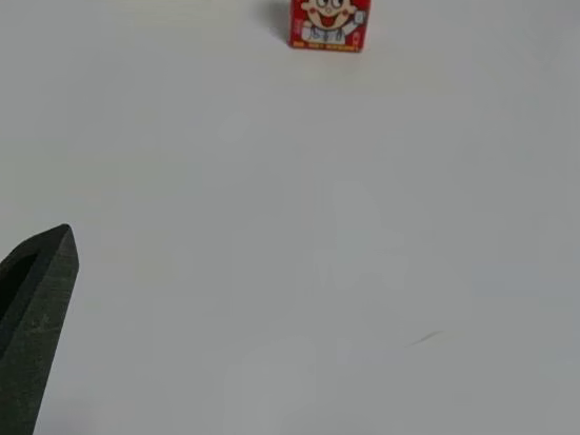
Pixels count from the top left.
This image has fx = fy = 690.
Operator: Tell me: the spot at pixel (379, 64) or the spot at pixel (101, 265), which is nearer the camera?
Robot: The spot at pixel (101, 265).
Operator: The spot at pixel (45, 226) is how far from the camera in inches?
Robot: 13.0in.
Operator: is the spot at pixel (142, 258) further away than 5.9in from cam
Robot: Yes.
Operator: Where along the depth axis is the spot at pixel (522, 203), counting from the camera in inches?
Robot: 14.4in.
Operator: How far are the spot at pixel (338, 312) and the spot at pixel (137, 102) from each other in inches?
Robot: 7.9in.
Operator: Any idea how far the spot at pixel (101, 265) is from the spot at pixel (142, 258) in inches?
Robot: 0.7in.
